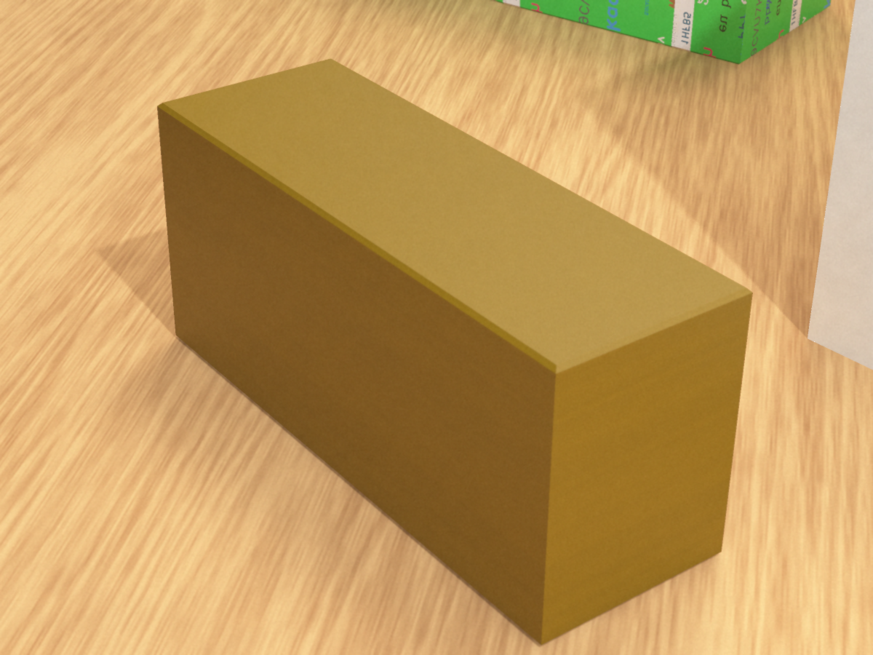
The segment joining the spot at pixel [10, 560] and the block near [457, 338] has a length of 10.3 cm.
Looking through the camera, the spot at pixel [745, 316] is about 30.7 cm away.
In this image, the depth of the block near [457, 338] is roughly 30.3 cm.
